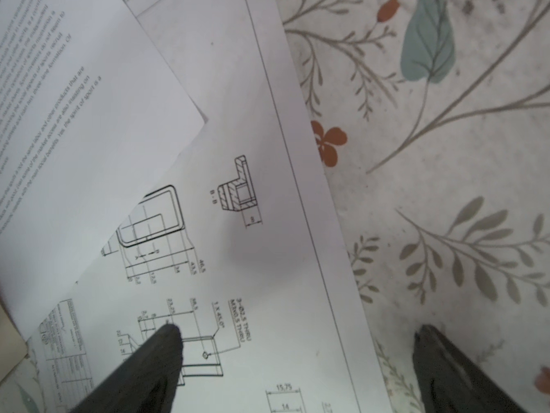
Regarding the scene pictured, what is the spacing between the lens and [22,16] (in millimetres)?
169

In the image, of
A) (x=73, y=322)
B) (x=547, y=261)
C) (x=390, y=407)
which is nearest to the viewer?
(x=547, y=261)

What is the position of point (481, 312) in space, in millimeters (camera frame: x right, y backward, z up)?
(69, -88, -33)

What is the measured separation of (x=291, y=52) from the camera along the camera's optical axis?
0.342ft

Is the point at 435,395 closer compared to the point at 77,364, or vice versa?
the point at 435,395

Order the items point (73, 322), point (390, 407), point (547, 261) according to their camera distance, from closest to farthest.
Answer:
point (547, 261), point (390, 407), point (73, 322)

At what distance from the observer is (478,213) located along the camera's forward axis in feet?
0.278

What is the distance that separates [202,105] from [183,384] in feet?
0.414

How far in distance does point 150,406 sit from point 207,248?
5.7 cm

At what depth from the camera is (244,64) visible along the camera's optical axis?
113 millimetres

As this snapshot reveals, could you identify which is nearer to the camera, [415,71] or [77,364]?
[415,71]

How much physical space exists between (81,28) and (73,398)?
0.199 m

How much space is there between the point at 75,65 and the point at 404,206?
18.1 cm

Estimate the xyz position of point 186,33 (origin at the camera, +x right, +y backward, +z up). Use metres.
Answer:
(-0.040, -0.123, 0.074)

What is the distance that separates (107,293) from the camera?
162 millimetres

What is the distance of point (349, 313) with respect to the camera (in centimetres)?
10.7

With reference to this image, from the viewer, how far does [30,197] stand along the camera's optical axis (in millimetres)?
181

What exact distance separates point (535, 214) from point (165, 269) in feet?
0.493

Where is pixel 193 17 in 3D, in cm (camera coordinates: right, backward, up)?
(-3.6, -12.1, 8.0)

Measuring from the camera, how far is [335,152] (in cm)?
10.2

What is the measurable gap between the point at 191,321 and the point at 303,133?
3.89 inches

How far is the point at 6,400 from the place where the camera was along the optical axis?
0.215 metres
